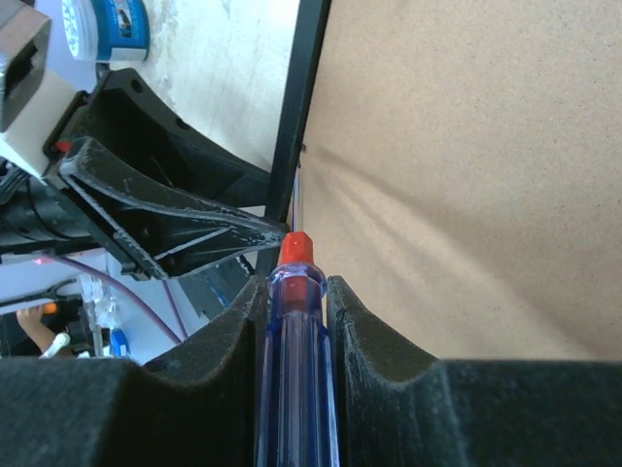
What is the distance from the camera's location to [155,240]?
240 mm

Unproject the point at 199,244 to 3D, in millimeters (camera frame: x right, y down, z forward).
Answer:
(-66, 7, 249)

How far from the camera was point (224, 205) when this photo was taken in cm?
23.5

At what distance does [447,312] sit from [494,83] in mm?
90

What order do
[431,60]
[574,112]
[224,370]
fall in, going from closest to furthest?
[224,370] → [574,112] → [431,60]

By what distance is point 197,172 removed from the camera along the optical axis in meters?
0.258

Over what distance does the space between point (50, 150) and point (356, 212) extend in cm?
15.2

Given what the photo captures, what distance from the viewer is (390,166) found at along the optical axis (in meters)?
0.186

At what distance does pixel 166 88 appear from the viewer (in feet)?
1.418

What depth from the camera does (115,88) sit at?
0.730 feet

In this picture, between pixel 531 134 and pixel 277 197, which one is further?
pixel 277 197

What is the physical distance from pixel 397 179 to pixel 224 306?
0.267 metres

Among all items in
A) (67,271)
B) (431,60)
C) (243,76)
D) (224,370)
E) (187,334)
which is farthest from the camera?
(67,271)

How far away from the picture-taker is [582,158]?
0.125m

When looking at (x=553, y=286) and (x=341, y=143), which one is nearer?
(x=553, y=286)

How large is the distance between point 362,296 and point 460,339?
0.057m

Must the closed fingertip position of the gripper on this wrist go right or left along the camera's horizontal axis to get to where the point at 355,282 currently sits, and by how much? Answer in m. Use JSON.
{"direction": "right", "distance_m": 0.028}

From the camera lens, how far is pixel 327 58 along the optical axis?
20.5 centimetres

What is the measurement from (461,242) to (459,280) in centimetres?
1.6

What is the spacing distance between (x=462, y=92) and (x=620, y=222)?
0.066m

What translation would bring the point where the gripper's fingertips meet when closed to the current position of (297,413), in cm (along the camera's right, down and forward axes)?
(0.2, 2.5, -5.1)

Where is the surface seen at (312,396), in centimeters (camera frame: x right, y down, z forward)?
(0.0, 4.0, 10.3)

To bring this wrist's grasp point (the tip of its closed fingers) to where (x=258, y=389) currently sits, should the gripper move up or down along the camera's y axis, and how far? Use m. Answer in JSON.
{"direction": "down", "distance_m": 0.021}

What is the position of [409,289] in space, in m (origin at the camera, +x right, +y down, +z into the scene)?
(0.044, 0.025, 0.190)

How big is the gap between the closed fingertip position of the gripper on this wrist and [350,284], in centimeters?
7.8

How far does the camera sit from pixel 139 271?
10.01 inches

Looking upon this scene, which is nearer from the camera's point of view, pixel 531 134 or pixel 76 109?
pixel 531 134
